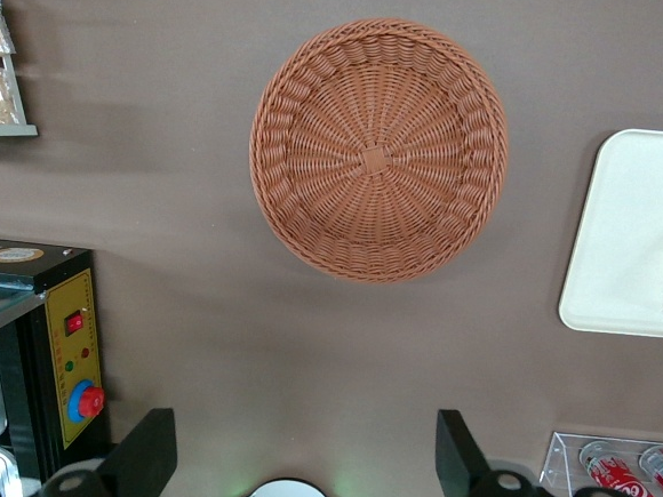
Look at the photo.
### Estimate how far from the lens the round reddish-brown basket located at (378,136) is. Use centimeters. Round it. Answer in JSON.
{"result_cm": 53}

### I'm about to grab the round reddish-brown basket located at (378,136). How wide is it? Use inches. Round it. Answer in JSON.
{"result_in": 11}

